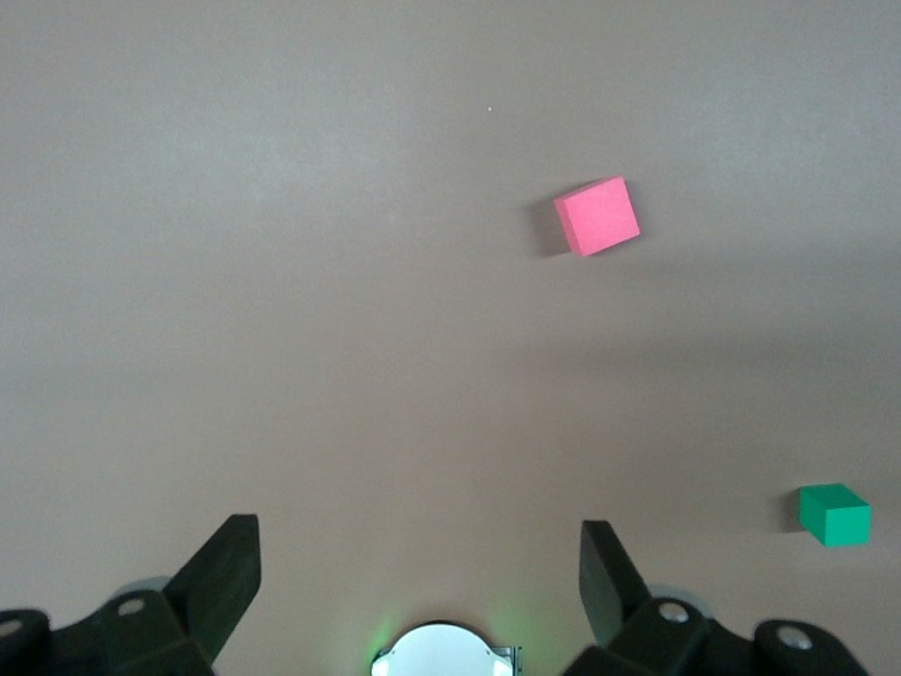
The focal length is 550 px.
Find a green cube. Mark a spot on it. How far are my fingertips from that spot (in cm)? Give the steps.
Where the fingertips would meet: pixel (420, 550), depth ~ 16.4 cm
Green cube: pixel (834, 513), depth ~ 60.9 cm
Forward = object depth - fingertip depth = 60.9 - 16.4 = 44.5 cm
Right of the fingertips ~ 43.8 cm
Down from the fingertips ~ 12.9 cm
Distance = sqrt(forward**2 + right**2 + down**2) = sqrt(44.5**2 + 43.8**2 + 12.9**2) = 63.8 cm
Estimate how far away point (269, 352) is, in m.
0.631
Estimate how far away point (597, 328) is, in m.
0.614
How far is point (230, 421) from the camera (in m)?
0.654
